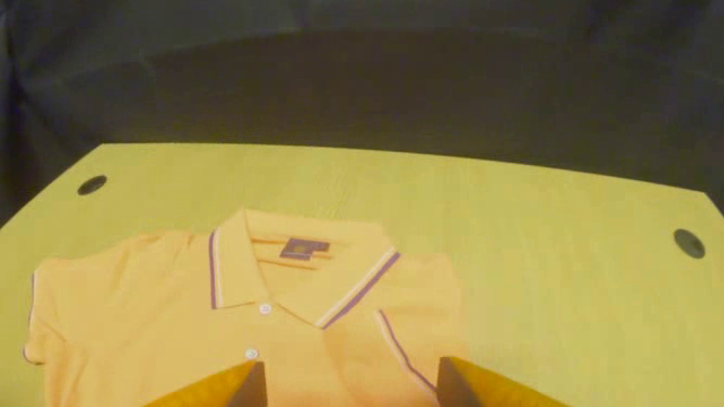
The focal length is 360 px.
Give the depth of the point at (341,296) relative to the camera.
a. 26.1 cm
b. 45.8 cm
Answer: a. 26.1 cm
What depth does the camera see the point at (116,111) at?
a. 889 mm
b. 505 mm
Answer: b. 505 mm
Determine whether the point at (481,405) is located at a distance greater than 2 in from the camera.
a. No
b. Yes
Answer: b. Yes
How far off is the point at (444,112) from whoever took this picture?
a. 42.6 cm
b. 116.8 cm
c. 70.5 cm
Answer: a. 42.6 cm
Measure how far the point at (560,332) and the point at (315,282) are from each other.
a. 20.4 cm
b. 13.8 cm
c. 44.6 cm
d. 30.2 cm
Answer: a. 20.4 cm
